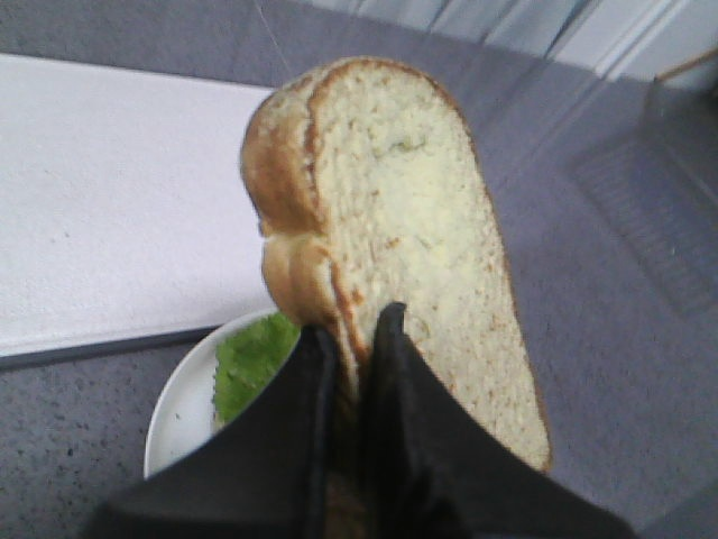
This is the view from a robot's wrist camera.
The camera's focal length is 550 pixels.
The actual distance between the point at 402,198 and the point at 436,299 is close to 0.029 m.
The actual distance between the point at 233,224 and the point at 320,72 is close to 0.261 m.
The actual distance between the point at 114,88 and the point at 603,427 is close to 0.452 m.
When the point at 320,72 and the point at 43,55 are compared by distance to the camera, the closer is the point at 320,72.
From the viewpoint of this photo, the point at 114,88 is 0.412 m away.
From the lens, the point at 603,427 is about 0.431 m away.
The depth of the point at 402,198 is 0.144 m.
